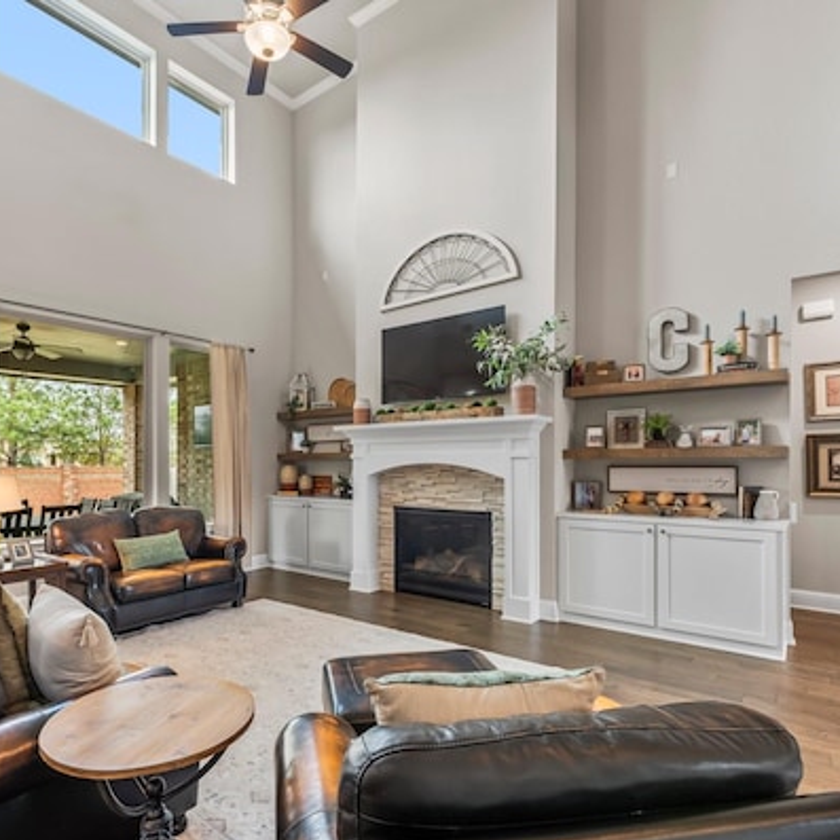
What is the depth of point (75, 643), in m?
1.841
